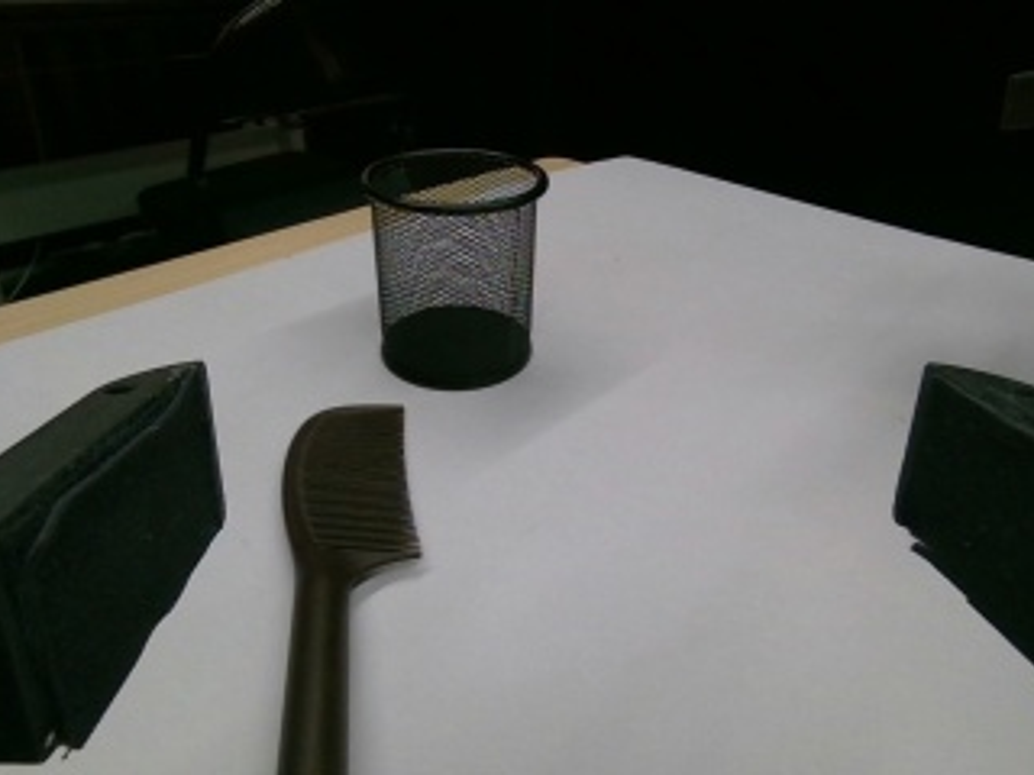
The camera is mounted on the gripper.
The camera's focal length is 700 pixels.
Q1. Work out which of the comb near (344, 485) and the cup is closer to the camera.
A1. comb

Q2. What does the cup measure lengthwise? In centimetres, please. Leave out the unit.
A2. 12.8

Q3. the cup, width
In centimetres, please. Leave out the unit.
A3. 7.6

